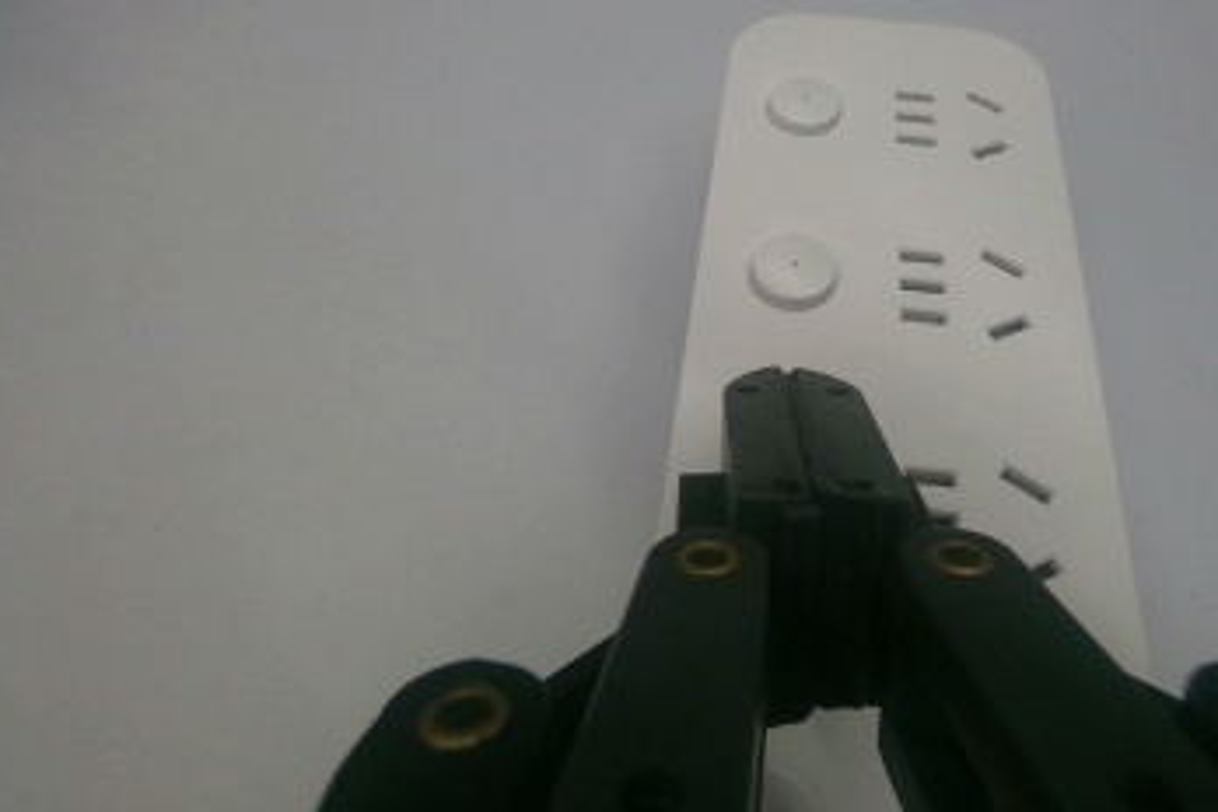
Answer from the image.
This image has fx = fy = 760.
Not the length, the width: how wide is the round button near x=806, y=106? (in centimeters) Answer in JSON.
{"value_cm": 1.4}
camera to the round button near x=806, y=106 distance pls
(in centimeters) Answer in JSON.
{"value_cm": 14.7}
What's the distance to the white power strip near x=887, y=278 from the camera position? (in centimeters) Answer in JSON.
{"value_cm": 12.8}
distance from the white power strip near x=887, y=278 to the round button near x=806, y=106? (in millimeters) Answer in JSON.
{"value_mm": 42}
